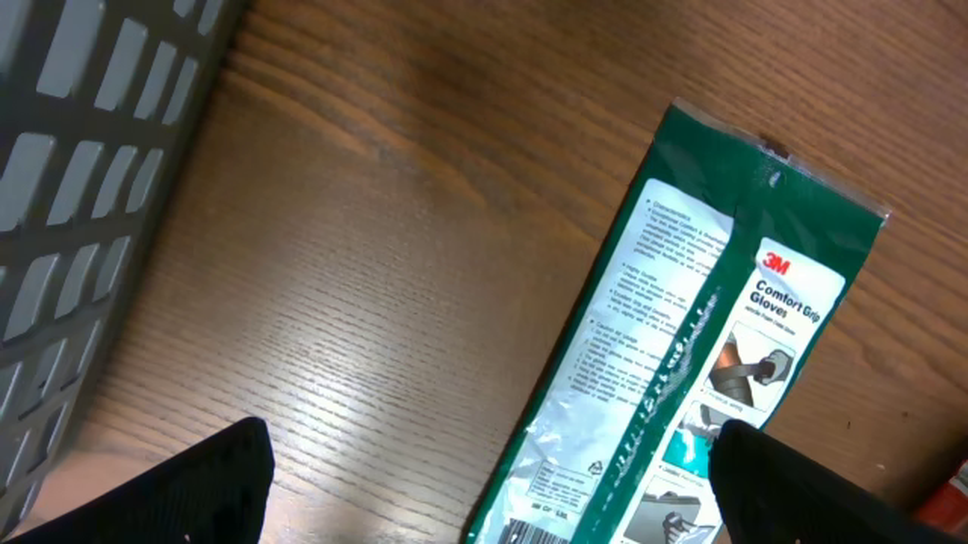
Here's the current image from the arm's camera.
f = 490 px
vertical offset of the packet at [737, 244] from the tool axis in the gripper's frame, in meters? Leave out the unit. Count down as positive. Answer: 0.028
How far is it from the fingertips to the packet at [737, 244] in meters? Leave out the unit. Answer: 0.217
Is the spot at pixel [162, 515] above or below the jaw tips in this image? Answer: below
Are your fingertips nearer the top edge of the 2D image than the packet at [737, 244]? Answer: no
